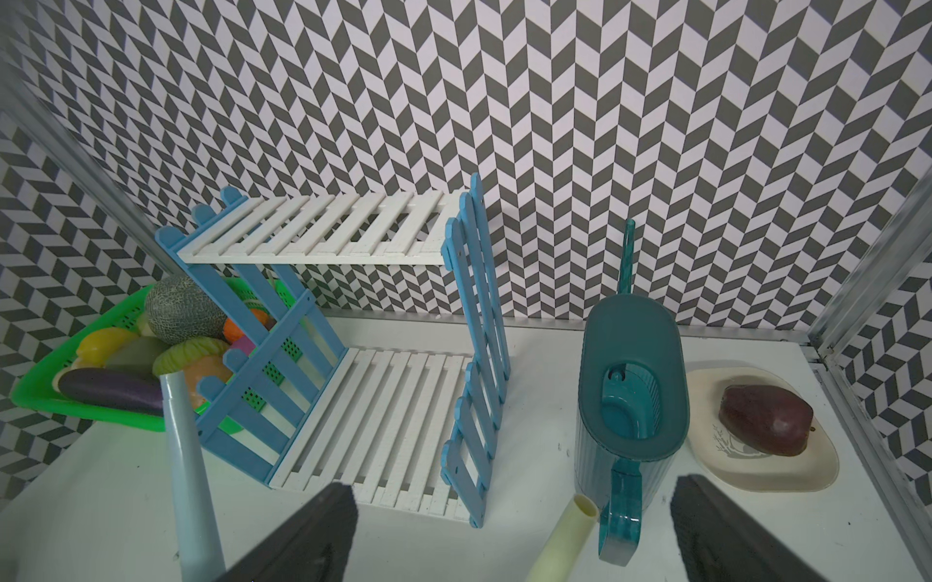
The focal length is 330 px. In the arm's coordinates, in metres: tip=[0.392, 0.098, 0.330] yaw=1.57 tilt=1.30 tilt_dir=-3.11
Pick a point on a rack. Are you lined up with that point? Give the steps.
Rack: at (364, 421)
Spot straight below the gripper: below the image
Offset right in the image ≈ -0.209 m
Offset up in the image ≈ 0.201 m
Image right, in the arm's axes = (cos(yaw), sin(yaw)) = (cos(1.57), sin(1.57)) = (0.001, 1.000)
Image up, in the arm's axes = (-sin(yaw), cos(yaw)) = (-1.000, 0.001)
Move = offset right · image right + offset up · image up = -0.209 · (0.001, 1.000) + 0.201 · (-1.000, 0.001) = (-0.201, -0.209) m
New position = tip + move = (0.392, 0.098) + (-0.201, -0.209) = (0.191, -0.111) m
Distance to move = √((-0.201)² + (-0.209)²) = 0.290 m
Lined up (within 0.02 m)? 0.290 ≥ 0.02, so no
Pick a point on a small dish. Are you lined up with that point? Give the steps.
Small dish: at (752, 469)
Spot straight below the gripper: below the image
Offset right in the image ≈ 0.272 m
Offset up in the image ≈ 0.119 m
Image right, in the arm's axes = (cos(yaw), sin(yaw)) = (cos(1.57), sin(1.57)) = (0.001, 1.000)
Image up, in the arm's axes = (-sin(yaw), cos(yaw)) = (-1.000, 0.001)
Move = offset right · image right + offset up · image up = 0.272 · (0.001, 1.000) + 0.119 · (-1.000, 0.001) = (-0.119, 0.272) m
New position = tip + move = (0.392, 0.098) + (-0.119, 0.272) = (0.273, 0.370) m
Distance to move = √((-0.119)² + 0.272²) = 0.297 m
Lined up (within 0.02 m)? 0.297 ≥ 0.02, so no
